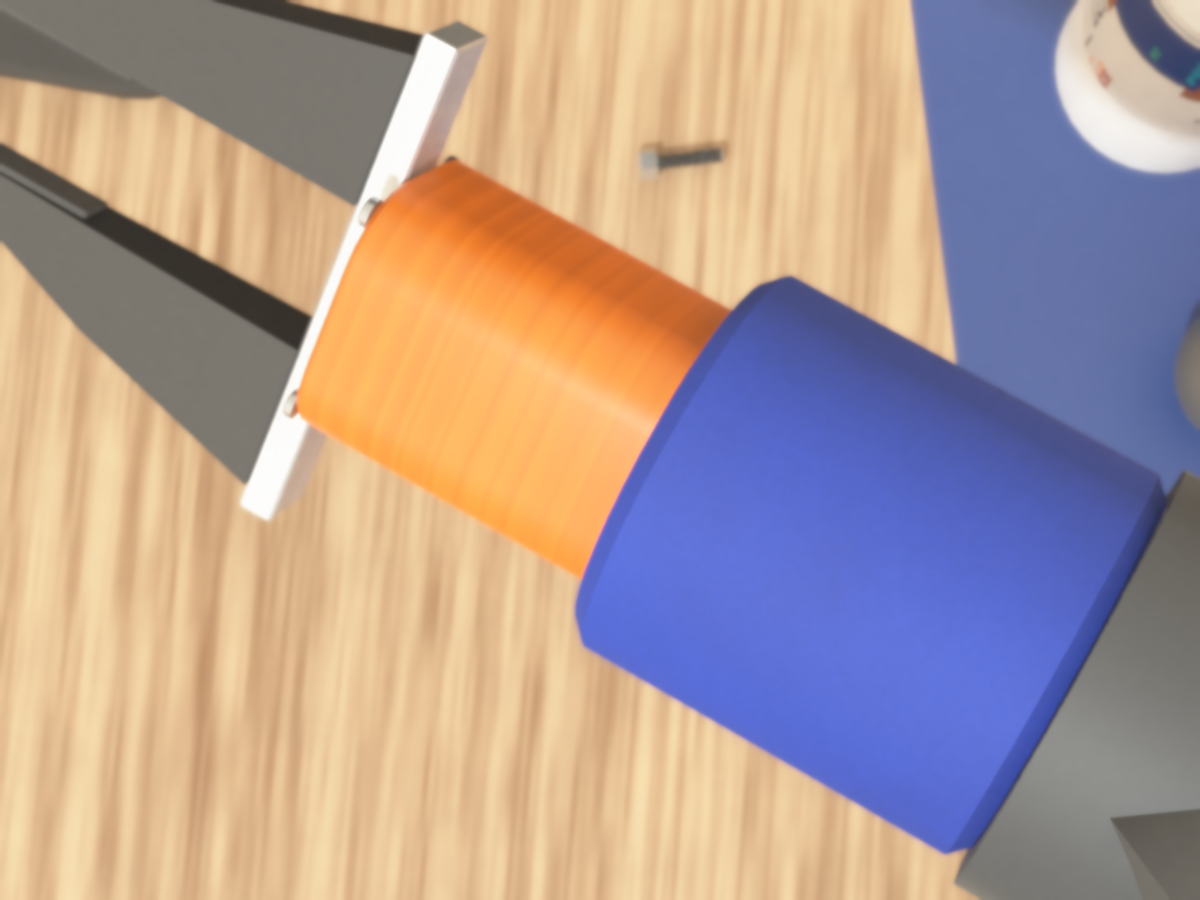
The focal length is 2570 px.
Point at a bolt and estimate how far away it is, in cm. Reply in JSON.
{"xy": [675, 160], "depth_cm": 71.4}
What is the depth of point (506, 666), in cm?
70.1
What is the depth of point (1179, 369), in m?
0.688
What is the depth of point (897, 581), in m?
0.352
